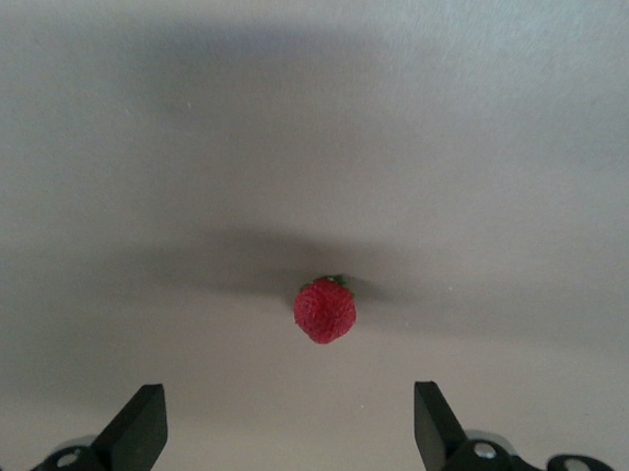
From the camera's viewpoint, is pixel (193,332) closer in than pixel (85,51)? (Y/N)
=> N.
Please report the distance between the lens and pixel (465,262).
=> About 0.211 metres.
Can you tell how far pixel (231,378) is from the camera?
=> About 0.261 metres.
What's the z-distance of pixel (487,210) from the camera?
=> About 0.199 metres.
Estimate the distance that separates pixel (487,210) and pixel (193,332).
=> About 0.175 metres.
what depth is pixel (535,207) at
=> About 0.196 metres.
